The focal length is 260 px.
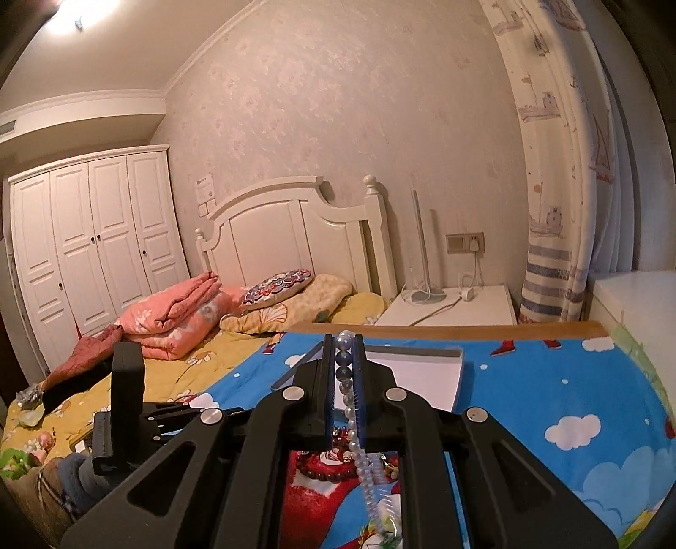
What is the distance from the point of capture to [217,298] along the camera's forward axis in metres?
1.312

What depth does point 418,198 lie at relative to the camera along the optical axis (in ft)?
3.603

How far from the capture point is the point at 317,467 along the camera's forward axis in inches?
10.52

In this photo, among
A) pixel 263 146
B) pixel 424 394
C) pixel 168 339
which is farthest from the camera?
pixel 263 146

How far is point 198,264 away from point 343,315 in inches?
65.98

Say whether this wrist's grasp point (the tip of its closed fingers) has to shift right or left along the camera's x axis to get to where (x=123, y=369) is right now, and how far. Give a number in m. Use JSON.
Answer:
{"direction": "left", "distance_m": 0.158}

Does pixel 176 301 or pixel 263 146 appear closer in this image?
pixel 176 301

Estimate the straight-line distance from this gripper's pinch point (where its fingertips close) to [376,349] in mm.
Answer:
372

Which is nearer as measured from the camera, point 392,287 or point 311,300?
point 311,300

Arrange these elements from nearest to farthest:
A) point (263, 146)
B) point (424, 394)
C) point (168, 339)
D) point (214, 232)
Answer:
point (424, 394), point (168, 339), point (263, 146), point (214, 232)

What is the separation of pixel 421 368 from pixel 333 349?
37.3 cm

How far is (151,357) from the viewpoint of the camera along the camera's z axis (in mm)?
1012

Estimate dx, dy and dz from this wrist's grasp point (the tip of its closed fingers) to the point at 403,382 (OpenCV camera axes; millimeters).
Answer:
(104, 136, 272)

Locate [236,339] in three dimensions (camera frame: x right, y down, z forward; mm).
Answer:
(-476, 278, 1120)

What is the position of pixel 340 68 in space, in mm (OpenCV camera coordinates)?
(3, -1098, 1028)

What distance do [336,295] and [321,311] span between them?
135mm

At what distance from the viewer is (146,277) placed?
185.5 cm

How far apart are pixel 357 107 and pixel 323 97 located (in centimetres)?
22.0

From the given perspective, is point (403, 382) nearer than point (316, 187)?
Yes

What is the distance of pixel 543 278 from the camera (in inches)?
25.47

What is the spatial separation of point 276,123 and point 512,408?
1628 millimetres

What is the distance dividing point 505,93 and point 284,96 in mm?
1172

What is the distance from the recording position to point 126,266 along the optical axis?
5.519 ft

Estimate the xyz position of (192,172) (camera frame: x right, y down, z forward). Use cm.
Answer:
(-125.3, -90.2, 182.3)

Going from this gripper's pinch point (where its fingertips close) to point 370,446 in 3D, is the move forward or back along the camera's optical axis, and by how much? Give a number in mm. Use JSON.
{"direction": "back", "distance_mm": 68}

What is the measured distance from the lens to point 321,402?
73mm

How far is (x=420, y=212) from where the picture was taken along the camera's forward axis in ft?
3.404
